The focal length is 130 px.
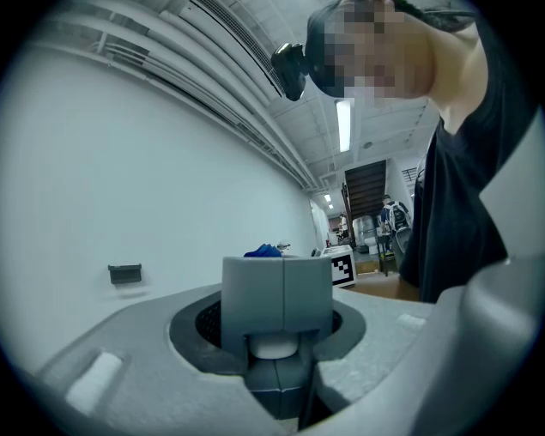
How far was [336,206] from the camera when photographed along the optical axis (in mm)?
4796

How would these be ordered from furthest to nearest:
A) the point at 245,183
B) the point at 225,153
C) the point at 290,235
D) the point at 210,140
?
the point at 290,235 → the point at 245,183 → the point at 225,153 → the point at 210,140

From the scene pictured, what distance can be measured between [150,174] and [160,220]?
31.3 centimetres

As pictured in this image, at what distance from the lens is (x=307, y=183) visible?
10.789 ft

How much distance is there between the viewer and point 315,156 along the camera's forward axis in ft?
8.879

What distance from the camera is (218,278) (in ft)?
3.052

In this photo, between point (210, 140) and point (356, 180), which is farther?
point (356, 180)

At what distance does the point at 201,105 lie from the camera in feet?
3.214

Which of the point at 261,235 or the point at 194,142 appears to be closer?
the point at 194,142

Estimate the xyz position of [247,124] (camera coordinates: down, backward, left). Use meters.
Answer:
(-1.198, -1.416, 0.309)

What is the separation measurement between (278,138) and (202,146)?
1.385 meters

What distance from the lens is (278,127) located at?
148.2 cm

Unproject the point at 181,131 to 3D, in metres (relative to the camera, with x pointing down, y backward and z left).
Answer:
(-0.747, -0.849, 0.782)

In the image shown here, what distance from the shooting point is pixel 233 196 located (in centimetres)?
129.8

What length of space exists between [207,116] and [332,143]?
7.451 ft

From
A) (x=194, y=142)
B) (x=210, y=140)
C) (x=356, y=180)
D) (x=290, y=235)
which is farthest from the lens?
(x=356, y=180)

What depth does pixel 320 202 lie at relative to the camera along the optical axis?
465.4 cm

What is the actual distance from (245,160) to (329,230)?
16.179 ft

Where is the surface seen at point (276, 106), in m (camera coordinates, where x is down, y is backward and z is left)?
(-1.545, -1.469, -0.071)

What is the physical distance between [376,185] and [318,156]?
2124 mm

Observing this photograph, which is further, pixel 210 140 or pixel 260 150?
pixel 260 150

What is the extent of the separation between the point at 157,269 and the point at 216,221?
58.6 cm

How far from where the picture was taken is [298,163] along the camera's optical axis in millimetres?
2643
